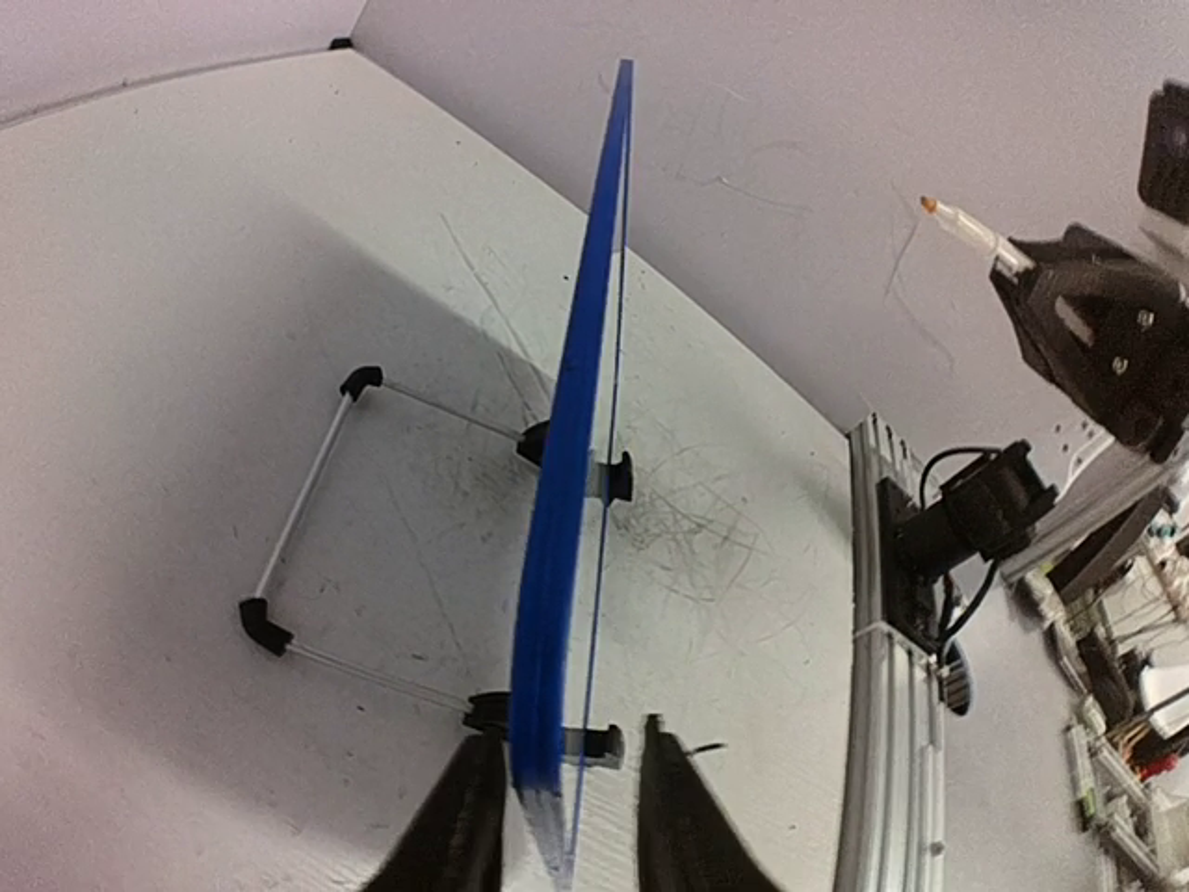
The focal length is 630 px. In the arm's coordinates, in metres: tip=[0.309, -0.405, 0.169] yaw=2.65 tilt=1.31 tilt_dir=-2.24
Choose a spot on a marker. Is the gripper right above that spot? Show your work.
Marker: at (955, 222)
Where the gripper would land: (345, 844)
Error right in the picture ≈ 0.080 m
Error up in the picture ≈ 0.135 m
Picture right, in the arm's axes = (cos(yaw), sin(yaw)) = (cos(2.65), sin(2.65)) = (-0.882, 0.472)
Picture up, in the arm's axes = (-sin(yaw), cos(yaw)) = (-0.472, -0.882)
Move = error right · picture right + error up · picture up = 0.080 · (-0.882, 0.472) + 0.135 · (-0.472, -0.882) = (-0.134, -0.081) m
Goal = tip + move = (0.309, -0.405) + (-0.134, -0.081) = (0.175, -0.486) m
Length of the move = √((-0.134)² + (-0.081)²) = 0.157 m
Lined up (within 0.02 m)? 0.157 ≥ 0.02, so no
